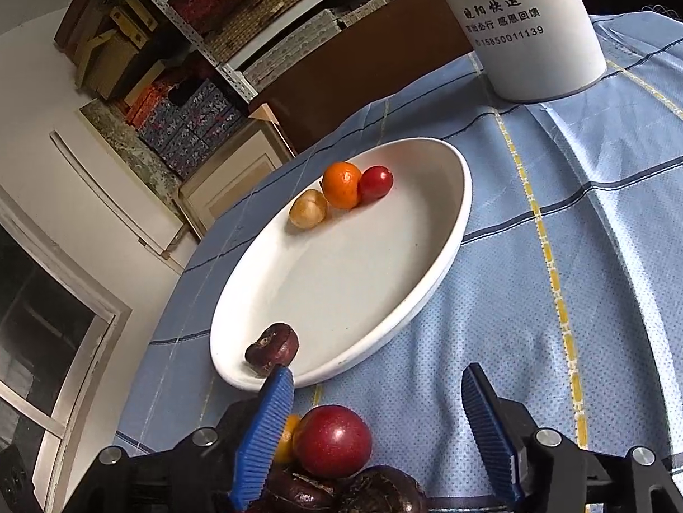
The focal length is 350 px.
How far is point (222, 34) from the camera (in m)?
0.874
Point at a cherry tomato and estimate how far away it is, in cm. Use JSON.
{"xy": [375, 182], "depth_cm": 29.9}
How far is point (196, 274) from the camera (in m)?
0.545
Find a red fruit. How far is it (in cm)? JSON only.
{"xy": [332, 442], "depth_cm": 14.9}
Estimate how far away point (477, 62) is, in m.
0.428
